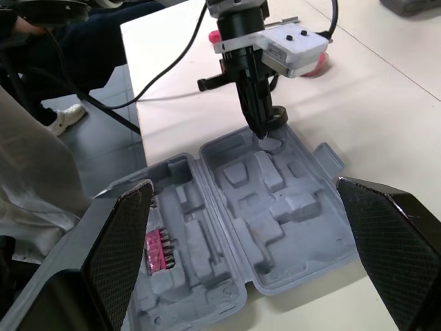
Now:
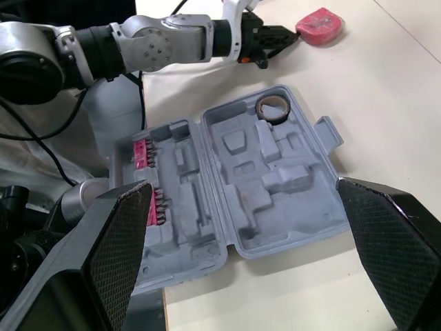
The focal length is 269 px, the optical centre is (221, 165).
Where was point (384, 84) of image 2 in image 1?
[371, 108]
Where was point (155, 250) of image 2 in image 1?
[166, 297]
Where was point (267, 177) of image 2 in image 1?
[275, 207]
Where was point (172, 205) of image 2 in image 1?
[180, 246]
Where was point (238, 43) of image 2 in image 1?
moved
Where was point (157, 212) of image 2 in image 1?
[165, 255]
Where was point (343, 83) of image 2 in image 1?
[333, 109]
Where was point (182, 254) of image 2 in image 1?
[196, 298]
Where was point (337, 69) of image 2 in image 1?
[324, 97]
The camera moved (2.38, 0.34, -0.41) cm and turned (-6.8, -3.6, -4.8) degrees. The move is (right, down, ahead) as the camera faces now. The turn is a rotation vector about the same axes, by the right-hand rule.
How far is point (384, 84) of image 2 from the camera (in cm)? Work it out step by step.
Match in image 1: (371, 108)
Lens distortion: small
Without the rotation = (371, 108) rotated by (6.8, 3.6, 4.8) degrees = (405, 85)
Parallax in x = 405 - 384 = 21 px
Pixels from centre = 405 - 221 = 184 px
Depth = (focal length * move right - pixels from centre * move ahead) / parallax = (269 * 2.38 - 184 * (-0.41)) / 21 = (640.22 - (-75.44)) / 21 = 715.66 / 21 = 34.1 cm
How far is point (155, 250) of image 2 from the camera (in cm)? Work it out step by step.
Match in image 1: (166, 297)
Lens distortion: small
Without the rotation = (166, 297) rotated by (6.8, 3.6, 4.8) degrees = (177, 254)
Parallax in x = 177 - 155 = 22 px
Pixels from centre = 177 - 221 = -44 px
Depth = (focal length * move right - pixels from centre * move ahead) / parallax = (269 * 2.38 - (-44) * (-0.41)) / 22 = (640.22 - 18.04) / 22 = 622.18 / 22 = 28.3 cm
